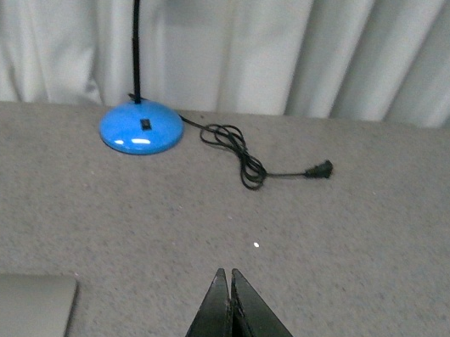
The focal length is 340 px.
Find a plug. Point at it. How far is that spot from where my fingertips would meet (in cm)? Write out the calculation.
Where the fingertips would meet: pixel (218, 277), depth ≈ 10.0 cm
Plug: pixel (322, 171), depth ≈ 49.9 cm
Forward = object depth - fingertip depth = 49.9 - 10.0 = 39.9 cm
Right of the fingertips ≈ 18.6 cm
Down from the fingertips ≈ -6.7 cm
Straight-line distance = √(forward² + right² + down²) = √(39.9² + 18.6² + (-6.7)²) = 44.5 cm
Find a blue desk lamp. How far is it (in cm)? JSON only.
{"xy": [141, 126], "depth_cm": 52.9}
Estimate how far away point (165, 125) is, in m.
0.546
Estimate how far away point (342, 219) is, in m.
0.452
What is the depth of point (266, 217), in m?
0.447
